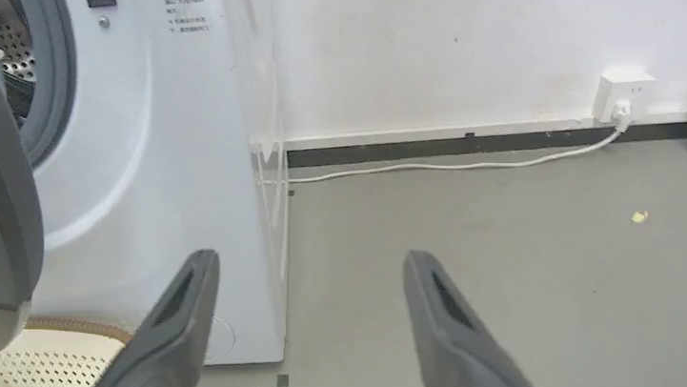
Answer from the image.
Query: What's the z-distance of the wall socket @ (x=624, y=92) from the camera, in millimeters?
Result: Looks like 996 millimeters.
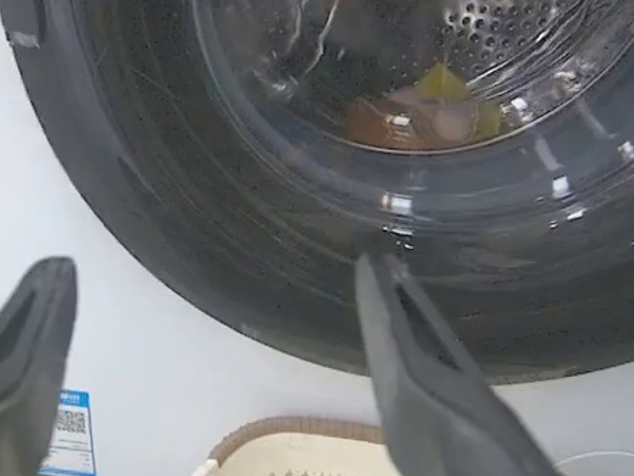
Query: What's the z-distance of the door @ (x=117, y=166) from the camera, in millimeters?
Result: Looks like 404 millimeters.
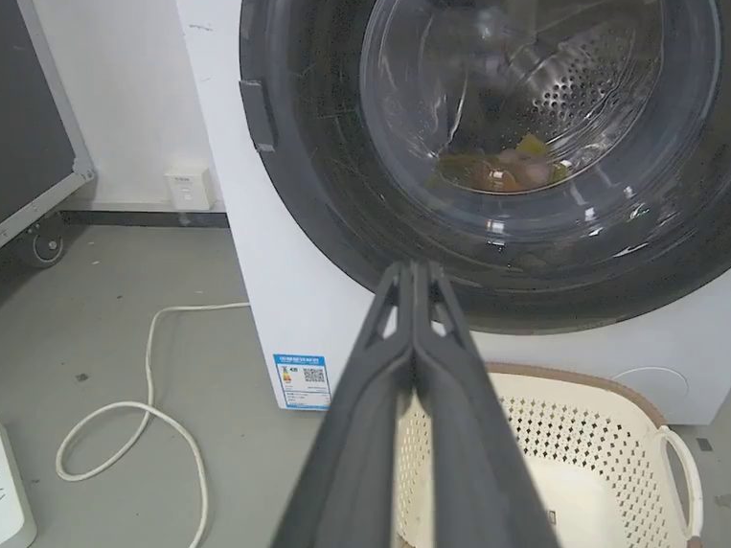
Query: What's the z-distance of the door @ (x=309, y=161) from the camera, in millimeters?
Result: Looks like 434 millimeters.
